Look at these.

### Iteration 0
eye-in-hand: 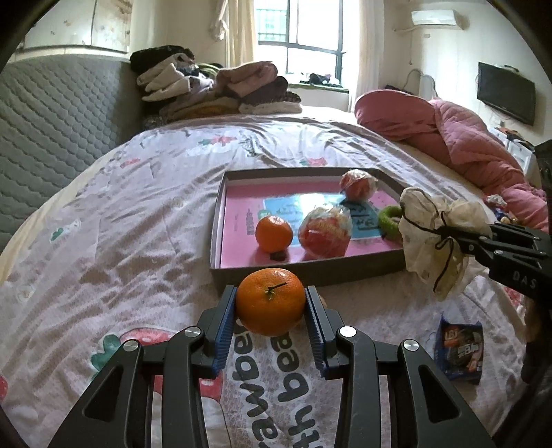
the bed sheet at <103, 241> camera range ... 232 mm

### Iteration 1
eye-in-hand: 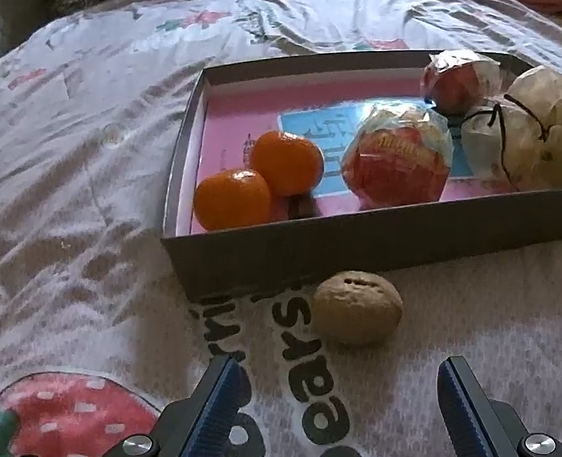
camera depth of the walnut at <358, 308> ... 143 mm
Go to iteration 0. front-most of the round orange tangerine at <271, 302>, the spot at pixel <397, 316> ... the round orange tangerine at <271, 302>
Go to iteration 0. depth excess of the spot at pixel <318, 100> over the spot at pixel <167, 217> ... 2200 mm
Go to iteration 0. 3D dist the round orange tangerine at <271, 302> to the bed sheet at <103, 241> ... 275 mm
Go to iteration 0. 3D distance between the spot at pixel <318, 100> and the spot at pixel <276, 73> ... 1864 mm
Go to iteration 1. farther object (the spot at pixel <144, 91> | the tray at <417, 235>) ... the spot at pixel <144, 91>
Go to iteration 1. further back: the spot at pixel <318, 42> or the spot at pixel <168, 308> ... the spot at pixel <318, 42>
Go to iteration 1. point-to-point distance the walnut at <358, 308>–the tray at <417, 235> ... 52 mm
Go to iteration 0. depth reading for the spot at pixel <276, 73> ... 983 mm
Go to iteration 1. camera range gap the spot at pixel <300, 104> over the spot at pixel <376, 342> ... 169 mm
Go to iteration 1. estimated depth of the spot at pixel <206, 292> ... 188 mm
